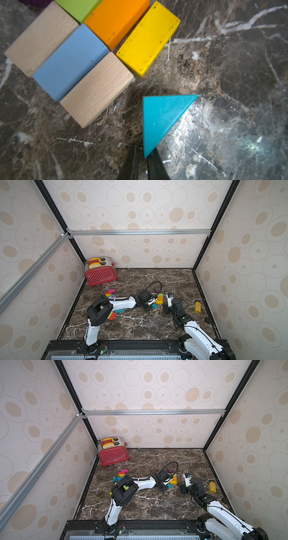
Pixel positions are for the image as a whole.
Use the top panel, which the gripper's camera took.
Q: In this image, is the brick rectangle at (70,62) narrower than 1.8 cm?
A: no
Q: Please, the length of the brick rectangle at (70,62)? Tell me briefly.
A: I'd put the brick rectangle at (70,62) at 6.0 cm.
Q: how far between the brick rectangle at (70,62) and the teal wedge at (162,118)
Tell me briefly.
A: Around 8.6 cm.
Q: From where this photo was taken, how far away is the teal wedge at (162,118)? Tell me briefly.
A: Around 7.2 cm.
